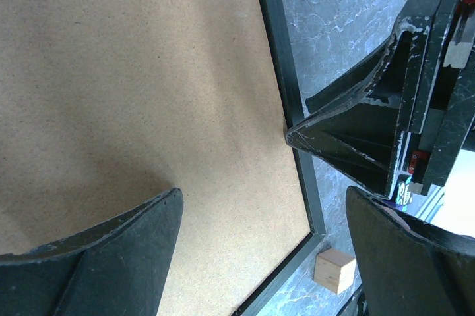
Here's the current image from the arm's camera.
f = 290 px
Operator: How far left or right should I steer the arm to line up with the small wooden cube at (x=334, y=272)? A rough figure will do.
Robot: That's 7 centimeters to the right.
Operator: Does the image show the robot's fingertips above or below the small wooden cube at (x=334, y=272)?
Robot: In the image, the robot's fingertips are above the small wooden cube at (x=334, y=272).
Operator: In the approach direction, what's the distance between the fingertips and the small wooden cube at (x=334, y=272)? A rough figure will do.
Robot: 1 centimeter more.
